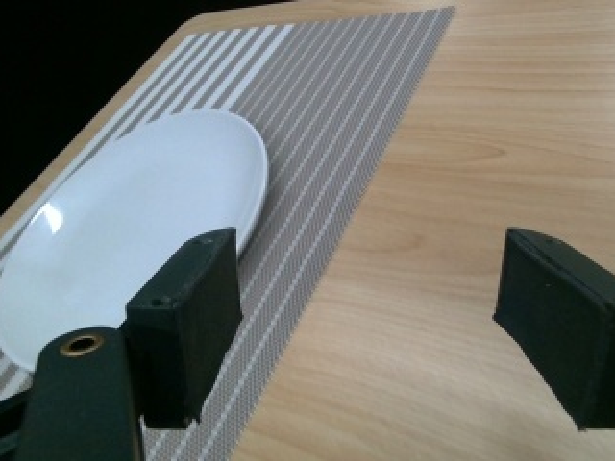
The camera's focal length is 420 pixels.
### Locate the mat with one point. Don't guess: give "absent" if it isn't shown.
(x=343, y=116)

